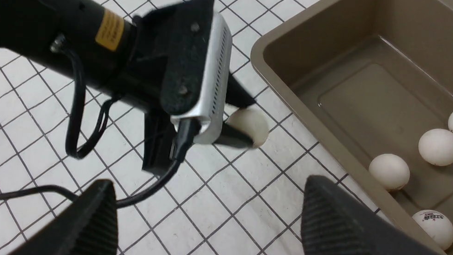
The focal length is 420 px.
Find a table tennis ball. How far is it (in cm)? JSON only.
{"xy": [438, 141], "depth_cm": 44.6}
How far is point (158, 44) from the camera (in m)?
0.278
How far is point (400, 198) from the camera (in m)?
0.456
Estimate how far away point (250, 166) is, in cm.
49.7
